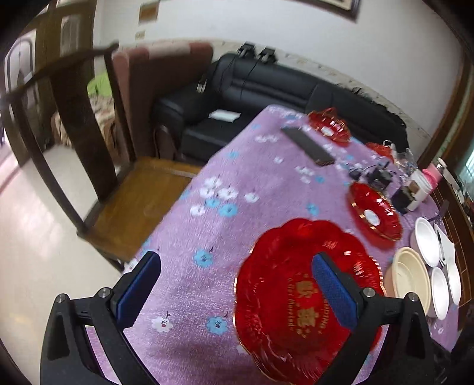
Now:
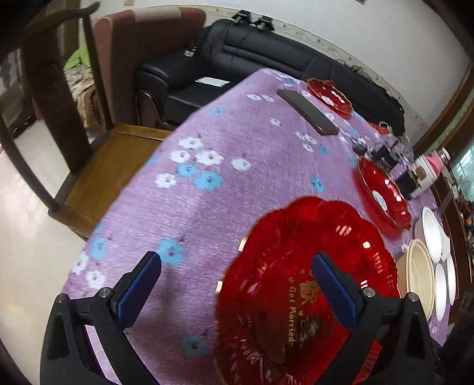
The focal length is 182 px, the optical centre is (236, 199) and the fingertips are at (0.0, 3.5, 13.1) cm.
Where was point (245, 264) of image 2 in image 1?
[253, 266]
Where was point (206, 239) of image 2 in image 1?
[227, 250]
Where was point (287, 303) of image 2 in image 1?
[286, 296]
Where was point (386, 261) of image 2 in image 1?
[370, 268]
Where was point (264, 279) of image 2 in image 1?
[267, 278]
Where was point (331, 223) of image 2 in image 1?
[316, 237]
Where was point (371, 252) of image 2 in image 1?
[354, 258]
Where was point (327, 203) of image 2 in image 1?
[313, 222]
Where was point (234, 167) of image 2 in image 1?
[246, 199]
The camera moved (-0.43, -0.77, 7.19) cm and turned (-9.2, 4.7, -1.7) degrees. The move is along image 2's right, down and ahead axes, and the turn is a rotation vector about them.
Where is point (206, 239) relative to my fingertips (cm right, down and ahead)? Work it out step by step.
In image 1: (227, 250)
Lens distortion: small
With the camera's turn undone = (227, 250) rotated by (9.2, -4.7, 1.7) degrees = (211, 219)
Disparity in y = 219 - 239 = -20 px
Pixels from centre = 219 - 199 = 20 px
Depth = (focal length * move down - pixels from centre * move ahead) / disparity = (182 * (-0.77) - 20 * 7.19) / (-20) = (-140.14 - 143.8) / (-20) = -283.94 / (-20) = 14.2 cm
Right of the camera = (x - centre x) * depth / focal length = (206 - 236) * 14.2 / 182 = -2.3 cm
Down from the camera = (y - centre y) * depth / focal length = (239 - 199) * 14.2 / 182 = 3.1 cm
From the fingertips = (right, down, depth) - fingertips = (-2.3, 3.1, 14.2) - (0.0, 3.5, 13.1) = (-2.3, -0.4, 1.1) cm
If I closed now, would that point be between the fingertips? maybe
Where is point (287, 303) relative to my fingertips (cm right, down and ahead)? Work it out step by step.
In image 1: (286, 296)
Lens distortion: large, but it mostly cancels out here
With the camera's turn undone = (286, 296) rotated by (9.2, -4.7, 1.7) degrees = (265, 261)
Disparity in y = 261 - 303 = -42 px
Pixels from centre = 261 - 199 = 62 px
Depth = (focal length * move down - pixels from centre * move ahead) / disparity = (182 * (-0.77) - 62 * 7.19) / (-42) = (-140.14 - 445.78) / (-42) = -585.92 / (-42) = 14.0 cm
Right of the camera ≈ 4.5 cm
Down from the camera ≈ 9.3 cm
From the fingertips = (right, down, depth) - fingertips = (4.5, 9.3, 14.0) - (0.0, 3.5, 13.1) = (4.5, 5.8, 0.9) cm
If I closed now, would that point be between the fingertips? no
